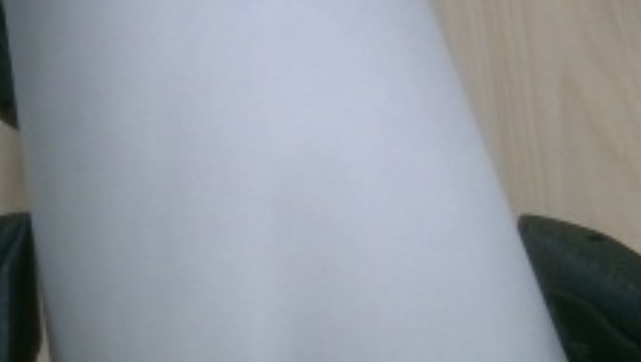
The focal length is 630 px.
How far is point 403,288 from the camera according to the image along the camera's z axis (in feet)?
0.219

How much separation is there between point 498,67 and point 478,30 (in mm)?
16

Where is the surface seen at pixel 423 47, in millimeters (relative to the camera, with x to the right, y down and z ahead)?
(13, -17, 83)

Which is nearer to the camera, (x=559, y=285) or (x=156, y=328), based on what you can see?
(x=156, y=328)

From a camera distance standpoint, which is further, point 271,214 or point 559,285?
point 559,285

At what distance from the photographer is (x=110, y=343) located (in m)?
0.064

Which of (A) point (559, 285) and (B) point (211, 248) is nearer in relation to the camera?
(B) point (211, 248)

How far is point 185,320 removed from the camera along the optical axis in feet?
0.207

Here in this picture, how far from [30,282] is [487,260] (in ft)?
0.193

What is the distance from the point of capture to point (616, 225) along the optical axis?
238 mm

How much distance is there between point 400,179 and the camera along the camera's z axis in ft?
0.232

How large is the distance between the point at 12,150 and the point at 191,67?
0.437ft

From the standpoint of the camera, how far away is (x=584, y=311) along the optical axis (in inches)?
3.25

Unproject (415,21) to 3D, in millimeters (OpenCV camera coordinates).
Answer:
(12, -20, 84)

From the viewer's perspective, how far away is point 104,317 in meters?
0.065

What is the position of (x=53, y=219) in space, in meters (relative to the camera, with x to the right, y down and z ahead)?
(-0.033, 0.005, 0.072)

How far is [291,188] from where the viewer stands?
0.067 m

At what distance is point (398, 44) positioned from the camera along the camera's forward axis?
7.9cm
